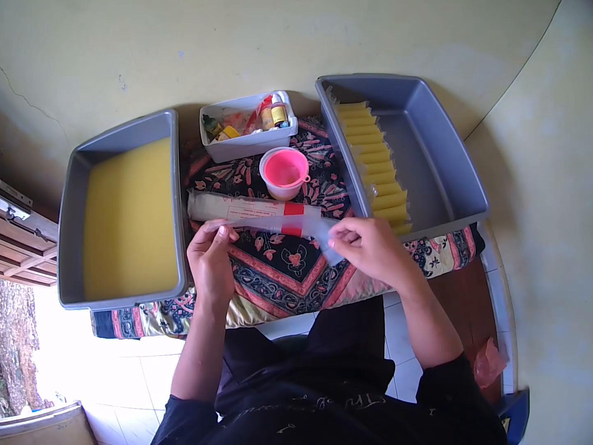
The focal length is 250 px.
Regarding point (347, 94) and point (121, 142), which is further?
point (347, 94)

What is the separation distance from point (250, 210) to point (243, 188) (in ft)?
0.222

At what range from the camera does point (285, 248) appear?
0.494 metres

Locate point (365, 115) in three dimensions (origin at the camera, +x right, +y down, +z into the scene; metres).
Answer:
(0.171, -0.262, 0.562)

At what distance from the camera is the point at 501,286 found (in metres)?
0.831

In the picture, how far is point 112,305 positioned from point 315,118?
0.596 m

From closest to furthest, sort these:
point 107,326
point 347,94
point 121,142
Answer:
point 107,326, point 121,142, point 347,94

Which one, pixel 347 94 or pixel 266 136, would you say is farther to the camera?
pixel 347 94

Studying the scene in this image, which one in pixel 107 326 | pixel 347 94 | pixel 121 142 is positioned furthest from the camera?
pixel 347 94

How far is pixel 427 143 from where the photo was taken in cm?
57.4

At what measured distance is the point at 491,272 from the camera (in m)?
0.871

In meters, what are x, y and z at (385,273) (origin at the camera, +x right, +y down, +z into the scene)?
(0.115, 0.065, 0.304)

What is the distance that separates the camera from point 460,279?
0.864 meters

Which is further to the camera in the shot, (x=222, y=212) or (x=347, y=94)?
(x=347, y=94)

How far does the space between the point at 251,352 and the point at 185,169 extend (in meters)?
0.468

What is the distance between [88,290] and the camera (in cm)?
36.8

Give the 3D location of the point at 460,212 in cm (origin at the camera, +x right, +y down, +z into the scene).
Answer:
(38.7, -2.4, 50.1)

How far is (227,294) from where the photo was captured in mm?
354

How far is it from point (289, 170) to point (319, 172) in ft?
0.290

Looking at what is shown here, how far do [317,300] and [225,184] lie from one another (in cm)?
30.8

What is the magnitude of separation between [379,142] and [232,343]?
0.584m

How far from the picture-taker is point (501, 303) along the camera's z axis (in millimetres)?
814

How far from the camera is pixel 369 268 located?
310 millimetres
